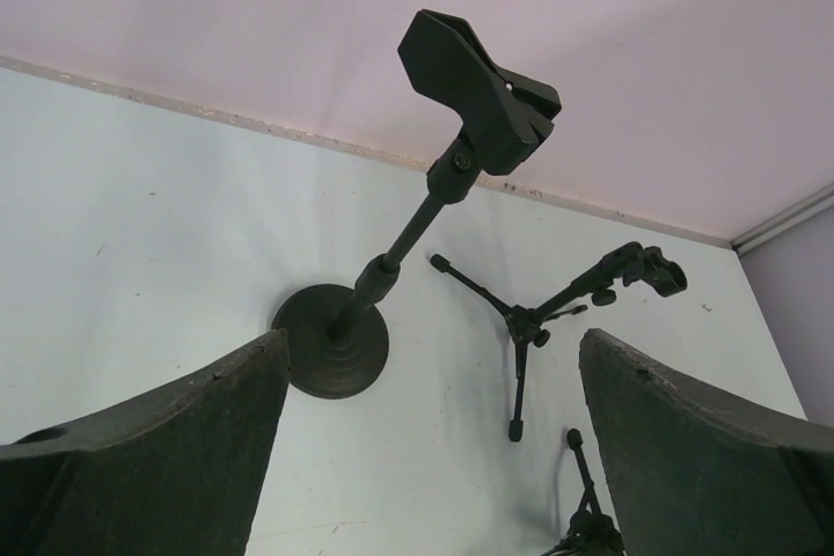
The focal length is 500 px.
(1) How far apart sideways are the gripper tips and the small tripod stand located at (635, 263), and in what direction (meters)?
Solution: right: 0.167
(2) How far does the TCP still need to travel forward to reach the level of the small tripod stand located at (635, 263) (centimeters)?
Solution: 19.8
